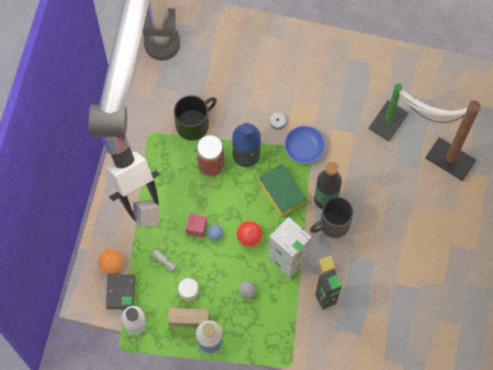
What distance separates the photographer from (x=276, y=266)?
3.10 metres

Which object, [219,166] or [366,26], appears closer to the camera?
[219,166]

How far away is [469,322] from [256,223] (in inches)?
22.35

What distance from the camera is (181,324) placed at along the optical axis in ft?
9.93

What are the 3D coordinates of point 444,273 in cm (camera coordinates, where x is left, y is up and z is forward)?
(-48.6, -21.6, 310.0)

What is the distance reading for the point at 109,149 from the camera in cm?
282.2

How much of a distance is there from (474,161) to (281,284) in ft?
1.90

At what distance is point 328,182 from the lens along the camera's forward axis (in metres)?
2.99

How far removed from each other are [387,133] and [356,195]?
7.08 inches

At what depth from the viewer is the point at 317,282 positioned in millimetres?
2972

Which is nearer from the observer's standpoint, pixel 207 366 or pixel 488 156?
pixel 488 156

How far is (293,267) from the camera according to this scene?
9.924ft

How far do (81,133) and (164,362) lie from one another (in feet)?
2.49

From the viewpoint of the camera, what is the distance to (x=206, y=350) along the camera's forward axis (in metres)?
2.99

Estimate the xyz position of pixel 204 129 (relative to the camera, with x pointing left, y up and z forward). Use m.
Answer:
(0.105, 0.140, 3.176)

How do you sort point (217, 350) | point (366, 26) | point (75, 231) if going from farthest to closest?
point (366, 26), point (75, 231), point (217, 350)

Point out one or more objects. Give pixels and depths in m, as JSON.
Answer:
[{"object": "bowl", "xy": [304, 144], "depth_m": 3.204}]

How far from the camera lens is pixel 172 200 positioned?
315.8 centimetres
